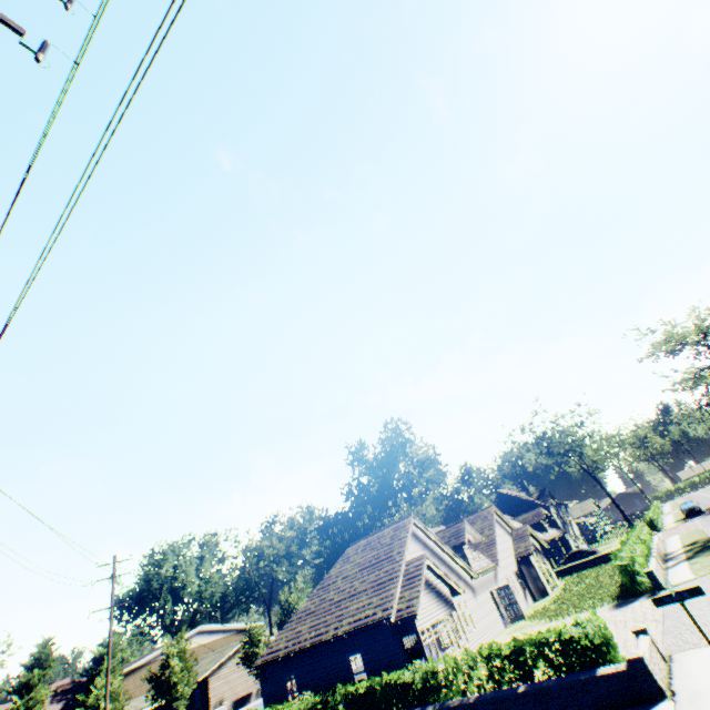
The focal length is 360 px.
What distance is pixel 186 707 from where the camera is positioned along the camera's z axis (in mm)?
41250

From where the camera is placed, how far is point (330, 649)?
728 inches

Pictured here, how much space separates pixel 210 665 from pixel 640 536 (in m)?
47.6

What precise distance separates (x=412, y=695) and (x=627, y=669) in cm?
762

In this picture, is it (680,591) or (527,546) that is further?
(527,546)

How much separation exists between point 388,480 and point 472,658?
6898 cm

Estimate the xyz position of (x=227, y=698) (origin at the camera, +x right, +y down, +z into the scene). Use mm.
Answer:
(-14469, 39111, 40438)

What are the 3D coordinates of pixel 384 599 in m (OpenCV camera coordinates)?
(1.48, 12.34, 17.91)

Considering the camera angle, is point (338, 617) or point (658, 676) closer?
point (658, 676)

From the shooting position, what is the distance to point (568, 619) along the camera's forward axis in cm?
2002

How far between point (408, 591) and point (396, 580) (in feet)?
3.15

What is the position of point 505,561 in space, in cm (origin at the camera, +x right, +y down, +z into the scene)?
(1264, 1740, 2986)

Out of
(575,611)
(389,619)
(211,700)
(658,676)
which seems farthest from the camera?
(211,700)

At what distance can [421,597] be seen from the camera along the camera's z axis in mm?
17156

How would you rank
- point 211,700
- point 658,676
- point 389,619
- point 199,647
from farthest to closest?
point 199,647 → point 211,700 → point 389,619 → point 658,676

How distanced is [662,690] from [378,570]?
44.5 ft

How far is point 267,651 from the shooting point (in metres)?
21.2

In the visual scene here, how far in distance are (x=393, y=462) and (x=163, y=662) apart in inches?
2084

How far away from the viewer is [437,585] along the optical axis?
19500 millimetres

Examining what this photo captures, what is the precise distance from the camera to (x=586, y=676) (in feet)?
32.6

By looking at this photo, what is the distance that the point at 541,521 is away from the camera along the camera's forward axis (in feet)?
146

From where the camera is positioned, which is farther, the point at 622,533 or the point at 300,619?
the point at 622,533

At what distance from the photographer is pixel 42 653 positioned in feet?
153
